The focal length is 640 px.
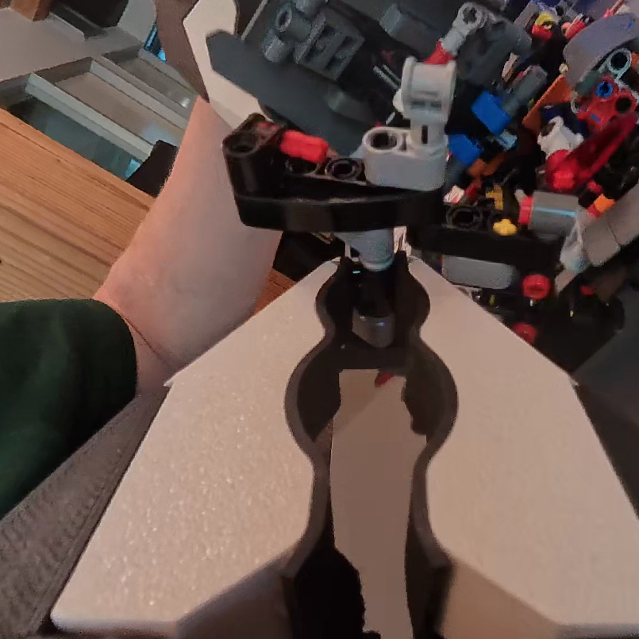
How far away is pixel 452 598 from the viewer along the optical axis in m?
0.070

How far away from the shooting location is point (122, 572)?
0.070 m

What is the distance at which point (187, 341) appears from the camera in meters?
0.431

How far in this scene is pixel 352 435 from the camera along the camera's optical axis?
38.3 centimetres

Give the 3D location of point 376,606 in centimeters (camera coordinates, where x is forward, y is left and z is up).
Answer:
(25.6, -2.4, -11.6)

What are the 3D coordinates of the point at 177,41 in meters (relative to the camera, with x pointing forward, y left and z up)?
(0.252, 0.053, 0.107)

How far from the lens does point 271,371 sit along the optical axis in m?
0.098

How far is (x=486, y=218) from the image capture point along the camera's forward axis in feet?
0.408

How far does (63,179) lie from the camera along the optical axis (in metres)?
0.747

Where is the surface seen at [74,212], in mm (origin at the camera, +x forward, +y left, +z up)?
(712, 258, 115)

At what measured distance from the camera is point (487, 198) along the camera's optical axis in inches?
8.55

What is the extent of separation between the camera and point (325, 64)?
0.647ft
